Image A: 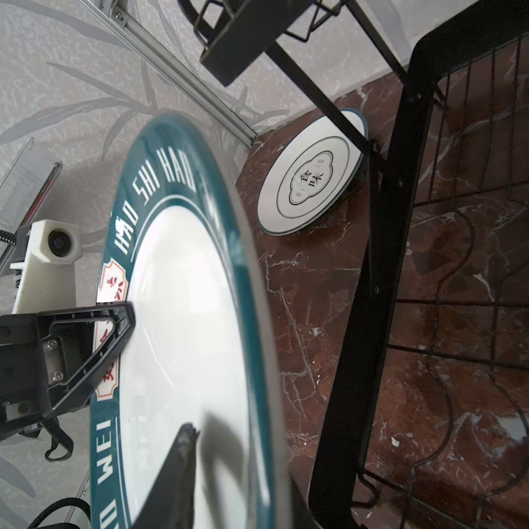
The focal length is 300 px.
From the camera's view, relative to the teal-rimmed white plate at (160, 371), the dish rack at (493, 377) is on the right.
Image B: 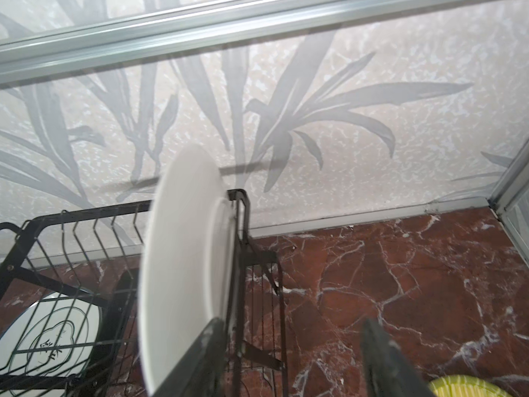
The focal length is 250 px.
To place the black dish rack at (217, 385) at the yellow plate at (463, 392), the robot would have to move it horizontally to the right in the image.
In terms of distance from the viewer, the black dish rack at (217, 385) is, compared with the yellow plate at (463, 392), closer.
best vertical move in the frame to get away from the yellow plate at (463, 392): up
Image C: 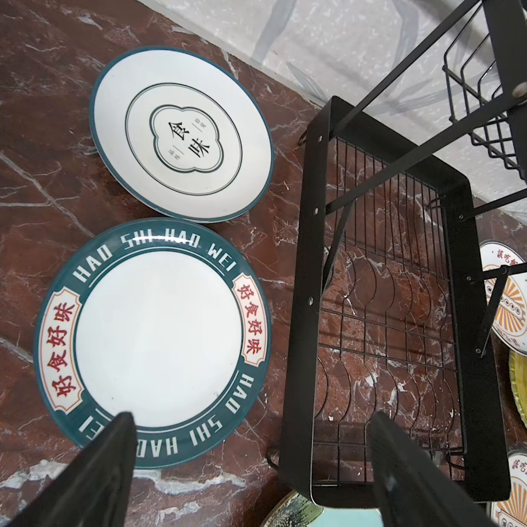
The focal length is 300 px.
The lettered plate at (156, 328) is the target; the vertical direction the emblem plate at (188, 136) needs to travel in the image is down.
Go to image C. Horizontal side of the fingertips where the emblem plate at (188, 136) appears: left
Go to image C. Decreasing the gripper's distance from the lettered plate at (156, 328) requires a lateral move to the left.
